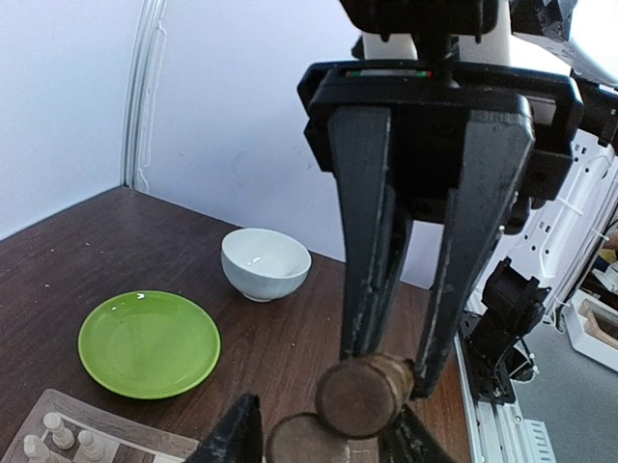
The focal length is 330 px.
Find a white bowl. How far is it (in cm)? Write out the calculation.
Position in the image: (265, 262)
Opposite edges: (222, 265), (310, 265)
Span in the image = 310 - 222 = 88 px
Actual span ≈ 11.3 cm
Distance = focal length · actual span / span in the image = 330 · 11.3 / 88 = 42.4 cm
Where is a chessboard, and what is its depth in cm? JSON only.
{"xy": [127, 441], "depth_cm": 18.5}
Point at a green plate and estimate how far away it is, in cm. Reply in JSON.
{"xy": [149, 344], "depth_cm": 29.6}
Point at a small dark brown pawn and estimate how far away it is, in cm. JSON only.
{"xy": [363, 393], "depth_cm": 5.7}
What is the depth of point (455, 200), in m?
0.08
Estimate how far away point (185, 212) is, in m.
0.59
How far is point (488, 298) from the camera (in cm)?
39.2
